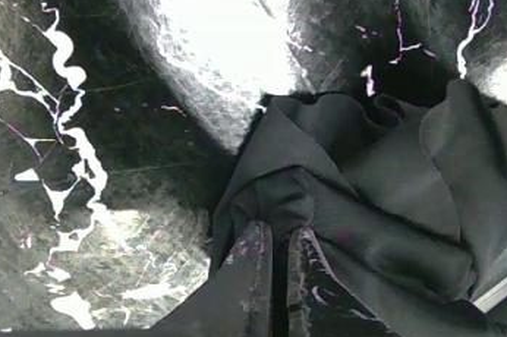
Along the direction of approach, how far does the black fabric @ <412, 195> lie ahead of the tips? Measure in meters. Around 0.016 m
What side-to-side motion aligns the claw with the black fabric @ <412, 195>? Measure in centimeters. 3.6 cm to the right
